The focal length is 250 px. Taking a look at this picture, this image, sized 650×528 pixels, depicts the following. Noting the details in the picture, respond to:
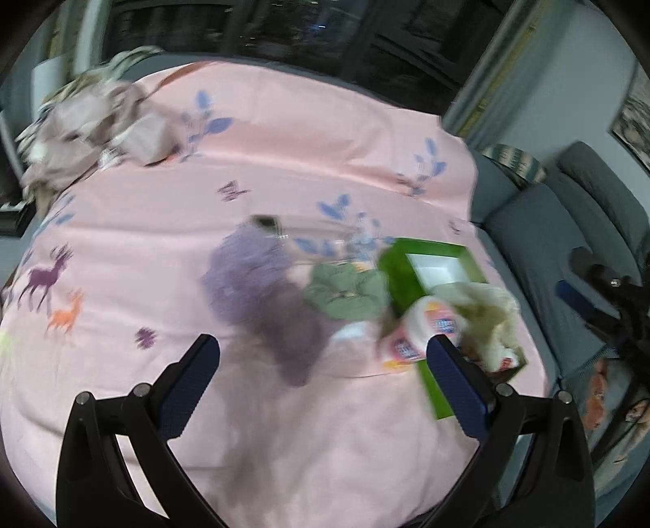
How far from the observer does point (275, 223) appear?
0.31m

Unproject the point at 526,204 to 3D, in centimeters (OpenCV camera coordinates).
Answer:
(76.9, -23.6, 70.3)

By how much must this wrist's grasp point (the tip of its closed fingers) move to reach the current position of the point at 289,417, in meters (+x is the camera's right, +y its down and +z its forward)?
(-0.037, 0.121, 0.091)

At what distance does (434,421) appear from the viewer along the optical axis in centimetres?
26.1

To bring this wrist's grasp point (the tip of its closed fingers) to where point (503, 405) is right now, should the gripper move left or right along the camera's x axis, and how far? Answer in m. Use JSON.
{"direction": "right", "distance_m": 0.056}

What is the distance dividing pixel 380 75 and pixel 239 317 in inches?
51.30

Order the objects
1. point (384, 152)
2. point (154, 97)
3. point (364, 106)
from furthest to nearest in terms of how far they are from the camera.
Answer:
point (384, 152)
point (364, 106)
point (154, 97)

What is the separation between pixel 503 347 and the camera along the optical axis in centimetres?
29.2

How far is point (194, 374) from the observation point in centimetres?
7.9

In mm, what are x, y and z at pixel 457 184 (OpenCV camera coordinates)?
(411, -255, 671)

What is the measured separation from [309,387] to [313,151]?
0.49 metres

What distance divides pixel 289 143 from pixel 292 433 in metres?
0.54

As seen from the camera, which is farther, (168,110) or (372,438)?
(168,110)

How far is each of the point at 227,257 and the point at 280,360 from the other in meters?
0.13

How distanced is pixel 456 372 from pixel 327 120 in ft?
1.85

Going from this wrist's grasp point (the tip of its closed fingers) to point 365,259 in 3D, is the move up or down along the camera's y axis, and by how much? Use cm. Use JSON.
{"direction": "up", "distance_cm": 4.5}

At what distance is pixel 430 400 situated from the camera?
282 millimetres

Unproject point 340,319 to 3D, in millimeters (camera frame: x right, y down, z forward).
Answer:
(18, 64, 296)

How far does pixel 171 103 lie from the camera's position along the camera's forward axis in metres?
0.36

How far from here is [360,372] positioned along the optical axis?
28.4cm

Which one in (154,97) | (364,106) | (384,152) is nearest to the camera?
(154,97)

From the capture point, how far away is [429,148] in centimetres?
58.4

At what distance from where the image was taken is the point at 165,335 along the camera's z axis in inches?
8.84

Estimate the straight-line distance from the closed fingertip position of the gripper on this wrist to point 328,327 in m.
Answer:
0.16

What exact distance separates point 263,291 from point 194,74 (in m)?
0.49

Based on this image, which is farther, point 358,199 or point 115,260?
point 358,199

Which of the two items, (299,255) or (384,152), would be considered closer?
(299,255)
